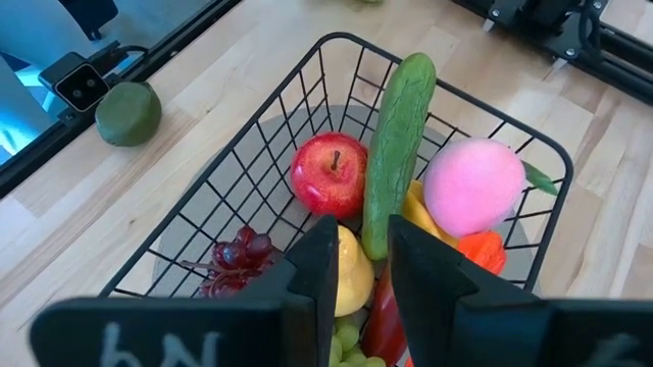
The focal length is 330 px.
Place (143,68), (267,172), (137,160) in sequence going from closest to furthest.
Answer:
1. (267,172)
2. (137,160)
3. (143,68)

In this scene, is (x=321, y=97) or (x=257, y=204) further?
(x=321, y=97)

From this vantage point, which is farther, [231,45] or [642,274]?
[231,45]

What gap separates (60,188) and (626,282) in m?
0.61

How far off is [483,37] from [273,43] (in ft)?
0.96

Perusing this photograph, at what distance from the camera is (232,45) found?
43.4 cm

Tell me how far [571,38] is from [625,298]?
32.4cm

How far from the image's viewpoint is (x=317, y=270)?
7.2cm

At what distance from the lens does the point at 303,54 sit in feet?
1.42

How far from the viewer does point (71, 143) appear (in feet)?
1.21

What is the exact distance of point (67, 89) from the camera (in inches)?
13.57

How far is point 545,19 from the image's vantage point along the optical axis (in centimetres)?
42.6

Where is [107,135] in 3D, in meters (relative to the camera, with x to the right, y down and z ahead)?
(-0.224, -0.049, 0.335)

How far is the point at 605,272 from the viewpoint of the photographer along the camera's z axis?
339mm

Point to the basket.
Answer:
(255, 133)

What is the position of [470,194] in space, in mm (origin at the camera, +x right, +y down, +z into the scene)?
(109, 9, 243)

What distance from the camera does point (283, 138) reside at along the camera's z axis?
37.8 cm

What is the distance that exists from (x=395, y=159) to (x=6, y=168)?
408 mm
